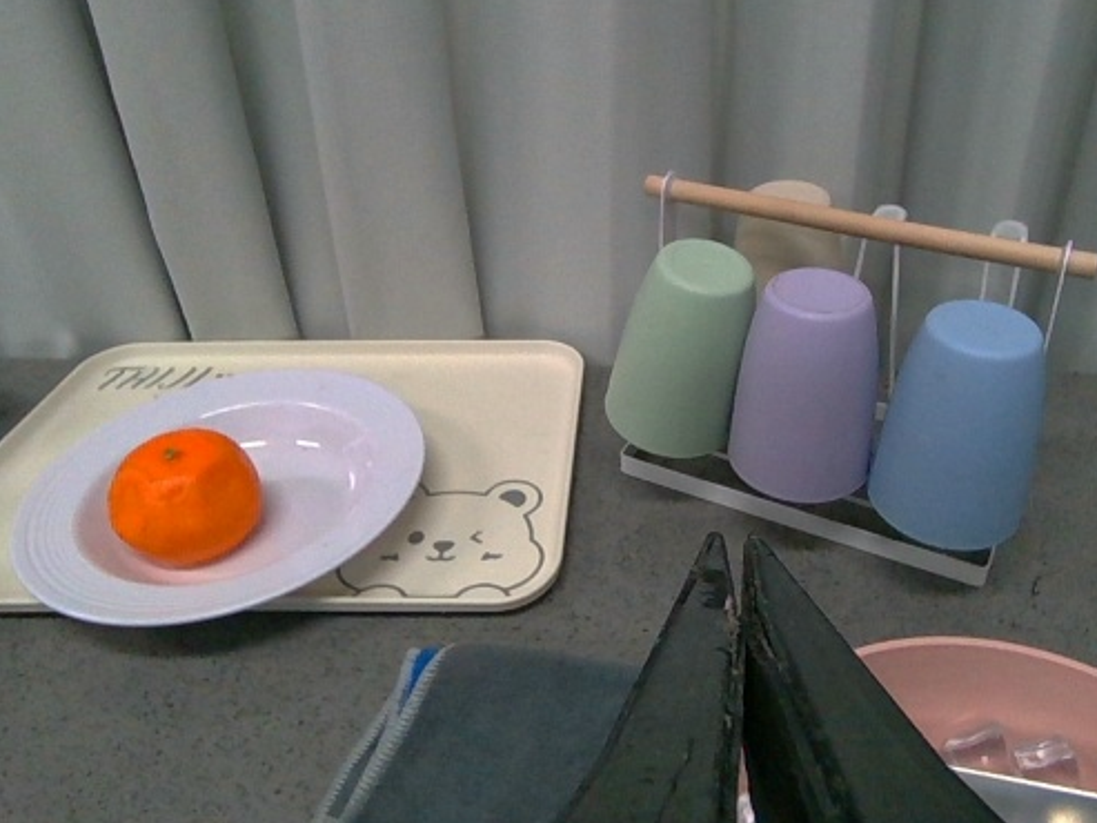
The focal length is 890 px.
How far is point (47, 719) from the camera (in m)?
0.41
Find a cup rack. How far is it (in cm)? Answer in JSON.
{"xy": [937, 236], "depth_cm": 46.5}
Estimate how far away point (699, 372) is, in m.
0.47
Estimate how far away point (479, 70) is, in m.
0.59
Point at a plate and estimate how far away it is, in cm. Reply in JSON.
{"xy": [334, 461], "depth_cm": 57.5}
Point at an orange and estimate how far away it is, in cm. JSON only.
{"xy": [188, 492], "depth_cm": 46.6}
